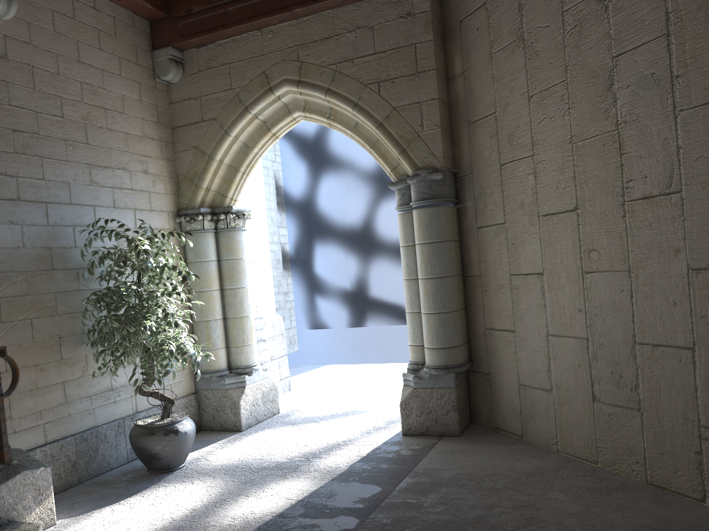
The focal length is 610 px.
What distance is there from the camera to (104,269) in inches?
157

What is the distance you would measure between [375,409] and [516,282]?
1842 mm

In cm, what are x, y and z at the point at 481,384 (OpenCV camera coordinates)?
(87, 61, 418)

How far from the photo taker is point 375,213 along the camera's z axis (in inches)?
242

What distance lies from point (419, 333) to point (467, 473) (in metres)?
1.17

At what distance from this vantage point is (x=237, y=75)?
451 cm

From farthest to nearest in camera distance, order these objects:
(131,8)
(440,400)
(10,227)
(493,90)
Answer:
(131,8), (440,400), (493,90), (10,227)

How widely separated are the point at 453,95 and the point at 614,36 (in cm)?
142

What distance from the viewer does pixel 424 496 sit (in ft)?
9.99

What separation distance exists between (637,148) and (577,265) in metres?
0.68

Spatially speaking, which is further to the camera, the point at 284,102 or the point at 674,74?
the point at 284,102

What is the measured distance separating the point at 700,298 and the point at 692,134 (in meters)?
0.68

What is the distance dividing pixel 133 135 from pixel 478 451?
10.5 ft

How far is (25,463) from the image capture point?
3.04 metres

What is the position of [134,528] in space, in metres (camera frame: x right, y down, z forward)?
(-1.06, 1.13, 2.96)

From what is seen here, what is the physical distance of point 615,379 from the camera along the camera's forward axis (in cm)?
306

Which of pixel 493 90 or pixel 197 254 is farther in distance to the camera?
pixel 197 254

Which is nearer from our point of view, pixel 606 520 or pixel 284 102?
pixel 606 520

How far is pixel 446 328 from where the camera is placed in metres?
4.01

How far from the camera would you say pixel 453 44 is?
4097mm

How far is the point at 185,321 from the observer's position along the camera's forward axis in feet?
12.2

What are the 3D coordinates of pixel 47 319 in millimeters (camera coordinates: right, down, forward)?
(-1814, 148, 3624)

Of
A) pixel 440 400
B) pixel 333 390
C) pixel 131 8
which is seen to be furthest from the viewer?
pixel 333 390
